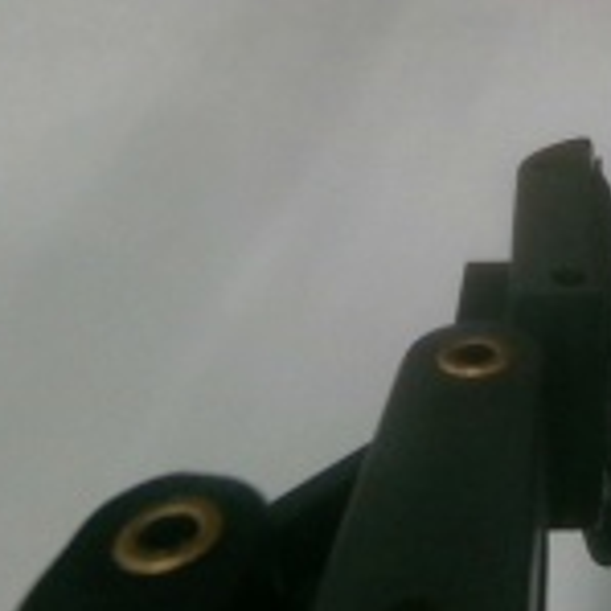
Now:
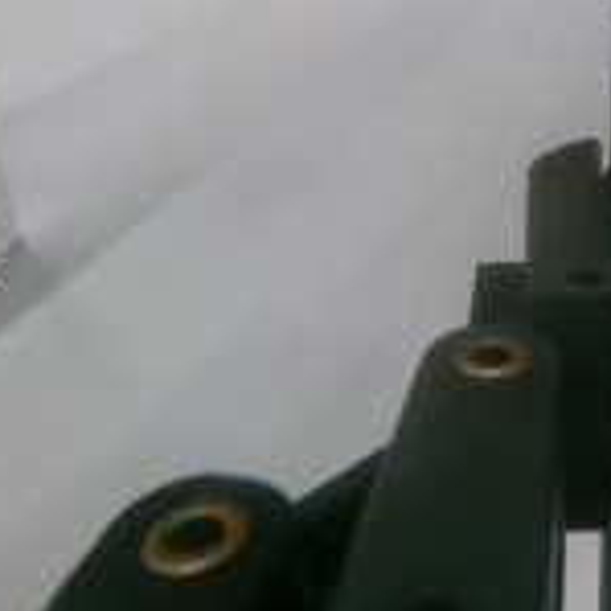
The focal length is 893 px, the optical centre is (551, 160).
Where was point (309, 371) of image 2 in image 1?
[129, 145]
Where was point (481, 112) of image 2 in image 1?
out of view
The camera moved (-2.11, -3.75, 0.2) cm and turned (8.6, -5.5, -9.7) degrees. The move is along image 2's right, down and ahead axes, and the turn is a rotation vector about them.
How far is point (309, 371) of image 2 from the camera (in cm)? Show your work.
Same point in image 1: (129, 145)
Lens distortion: small
With the camera's turn undone = (129, 145) rotated by (-8.6, 5.5, 9.7) degrees = (225, 216)
Parallax in y = 216 - 371 = -155 px
Pixels from centre = 216 - 160 = 56 px
Depth = (focal length × move down - pixels from centre × move ahead) / parallax = (893 × (-3.75) - 56 × 0.2) / (-155) = (-3348.75 - 11.2) / (-155) = -3359.95 / (-155) = 21.7 cm
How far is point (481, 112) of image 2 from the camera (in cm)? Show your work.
Same point in image 1: out of view, so can't triangulate
Depth by eye ≈ 30.3 cm
